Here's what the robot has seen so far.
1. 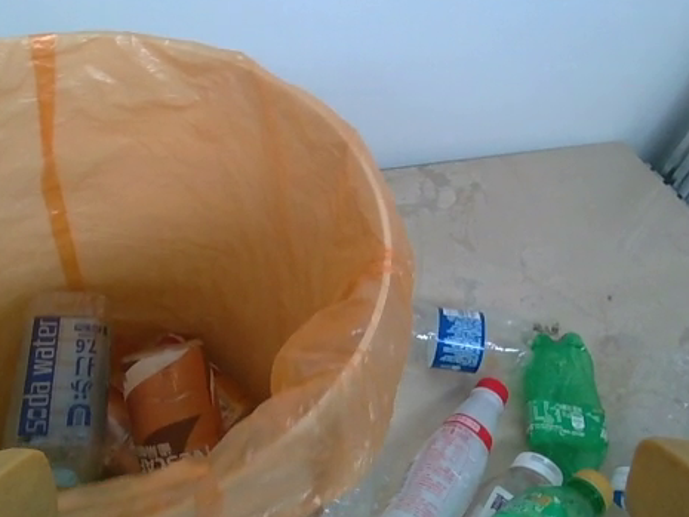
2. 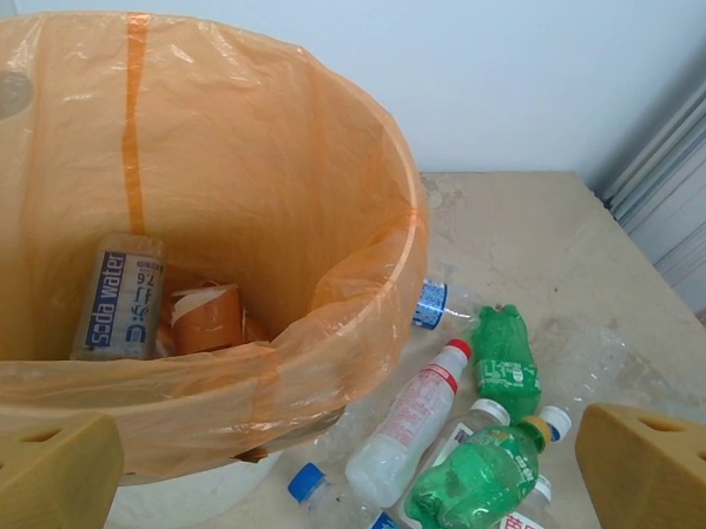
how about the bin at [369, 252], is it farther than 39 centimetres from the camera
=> No
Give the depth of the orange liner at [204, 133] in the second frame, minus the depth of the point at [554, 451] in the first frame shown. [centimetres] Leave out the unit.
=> -13.8
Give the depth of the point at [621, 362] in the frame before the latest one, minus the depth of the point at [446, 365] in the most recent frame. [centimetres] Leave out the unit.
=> 10.8
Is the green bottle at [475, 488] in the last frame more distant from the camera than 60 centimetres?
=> No
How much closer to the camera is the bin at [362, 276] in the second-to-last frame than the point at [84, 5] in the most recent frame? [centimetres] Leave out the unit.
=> 22.2
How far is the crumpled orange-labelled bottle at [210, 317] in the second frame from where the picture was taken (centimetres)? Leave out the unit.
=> 36.9
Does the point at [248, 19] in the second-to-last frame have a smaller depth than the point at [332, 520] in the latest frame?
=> No
